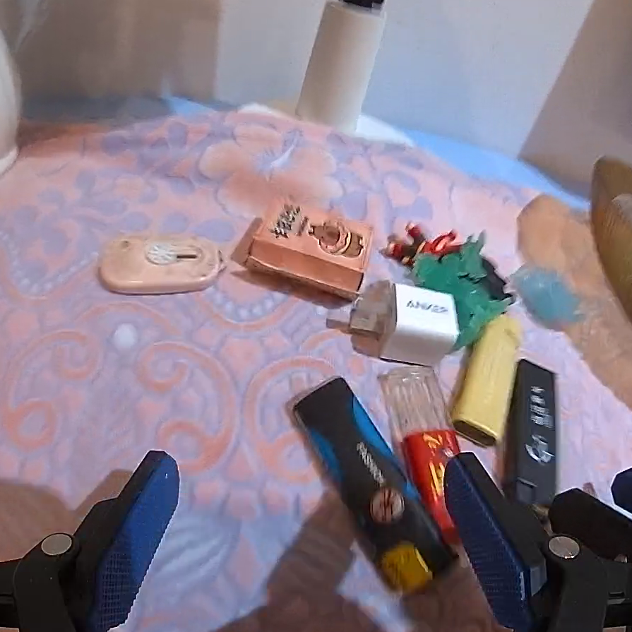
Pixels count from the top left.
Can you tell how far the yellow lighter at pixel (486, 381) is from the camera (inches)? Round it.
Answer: 7 inches
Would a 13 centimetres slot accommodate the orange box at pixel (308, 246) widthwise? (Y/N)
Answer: Y
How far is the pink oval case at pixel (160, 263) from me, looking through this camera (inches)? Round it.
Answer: 7 inches
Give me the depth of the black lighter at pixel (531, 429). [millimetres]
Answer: 167 millimetres
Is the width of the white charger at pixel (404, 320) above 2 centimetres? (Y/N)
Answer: Y
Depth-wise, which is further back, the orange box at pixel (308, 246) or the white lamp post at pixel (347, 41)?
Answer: the white lamp post
